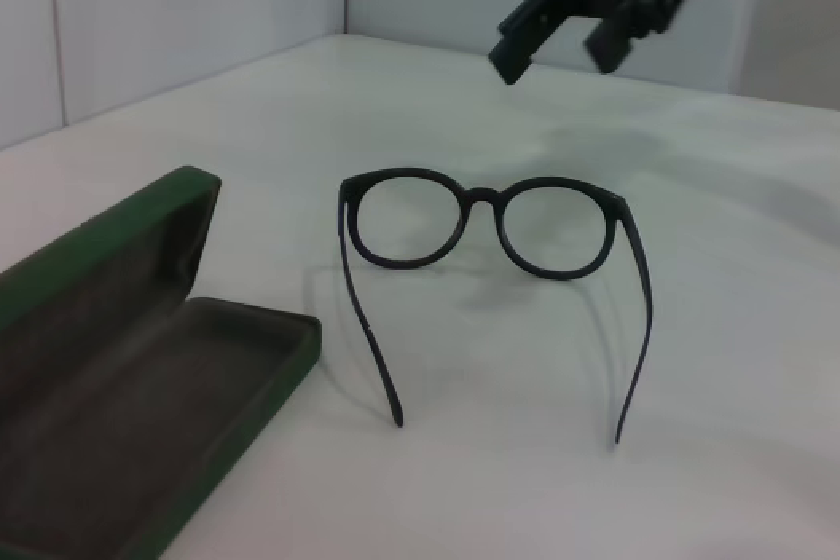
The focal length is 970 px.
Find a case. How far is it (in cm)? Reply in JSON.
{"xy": [109, 386], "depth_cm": 37.4}
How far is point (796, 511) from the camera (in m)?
0.348
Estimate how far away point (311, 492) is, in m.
0.340
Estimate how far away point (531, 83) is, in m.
0.867
